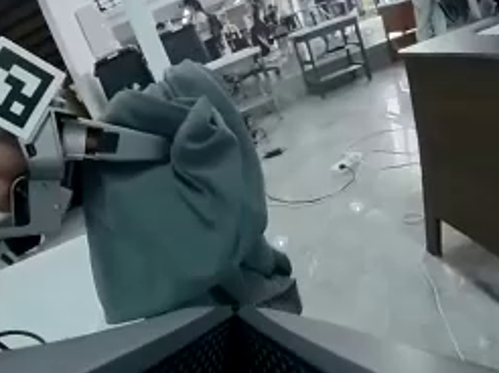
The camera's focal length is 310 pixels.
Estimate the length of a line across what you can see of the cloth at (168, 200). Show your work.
Physical span ≈ 17.9 cm
Edges: (85, 217), (262, 182)
Span in pixels = sqrt((262 - 85)^2 + (217 - 182)^2) = 180 px
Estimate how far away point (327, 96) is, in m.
3.270
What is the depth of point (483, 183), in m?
0.655
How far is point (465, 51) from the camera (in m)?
0.559
